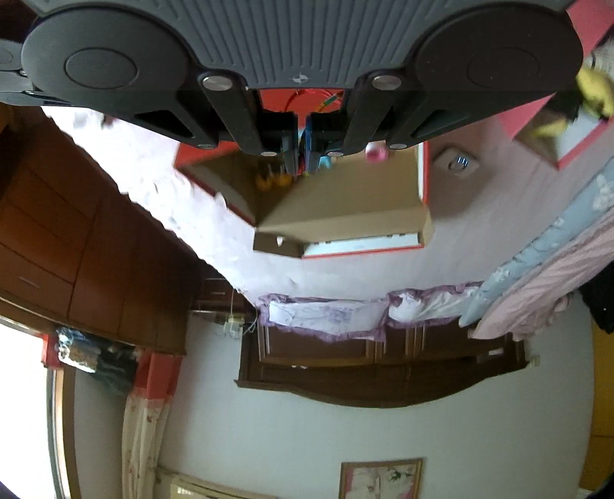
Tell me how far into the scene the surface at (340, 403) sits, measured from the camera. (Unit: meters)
1.67 m

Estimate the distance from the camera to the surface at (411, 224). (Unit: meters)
0.55 m

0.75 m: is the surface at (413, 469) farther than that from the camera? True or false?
true

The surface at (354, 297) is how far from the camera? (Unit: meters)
1.47 m

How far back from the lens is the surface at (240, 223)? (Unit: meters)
0.79 m

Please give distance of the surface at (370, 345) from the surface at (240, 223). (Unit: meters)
1.35 m

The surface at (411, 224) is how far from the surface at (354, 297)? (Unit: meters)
0.99 m

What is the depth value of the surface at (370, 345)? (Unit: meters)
1.73 m

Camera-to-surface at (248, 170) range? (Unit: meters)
0.56 m

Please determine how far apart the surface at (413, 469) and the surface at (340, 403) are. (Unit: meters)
0.77 m

